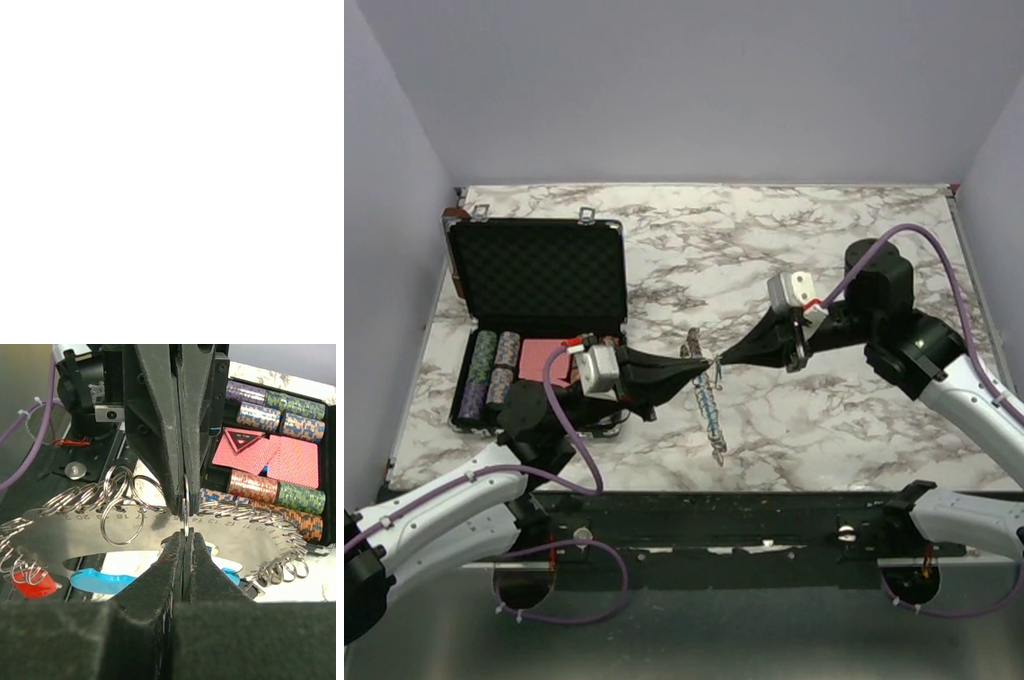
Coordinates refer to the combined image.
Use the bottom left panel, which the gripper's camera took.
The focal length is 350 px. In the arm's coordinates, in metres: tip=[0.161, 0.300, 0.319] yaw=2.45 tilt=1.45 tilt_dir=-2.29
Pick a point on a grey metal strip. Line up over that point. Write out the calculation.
Grey metal strip: at (76, 532)
Spot straight below the gripper: (151, 653)
Offset right in the image ≈ -0.051 m
Offset up in the image ≈ 0.011 m
Image right, in the arm's axes = (cos(yaw), sin(yaw)) = (cos(2.45), sin(2.45)) = (-0.770, 0.638)
Image up, in the arm's axes = (-sin(yaw), cos(yaw)) = (-0.638, -0.770)
Move = offset right × image right + offset up × image up = -0.051 × (-0.770, 0.638) + 0.011 × (-0.638, -0.770) = (0.032, -0.041) m
New position = tip + move = (0.161, 0.300) + (0.032, -0.041) = (0.193, 0.259) m
Distance to move = √(0.032² + (-0.041)²) = 0.052 m
Lined up before the move (within 0.02 m)? 0.052 ≥ 0.02, so no
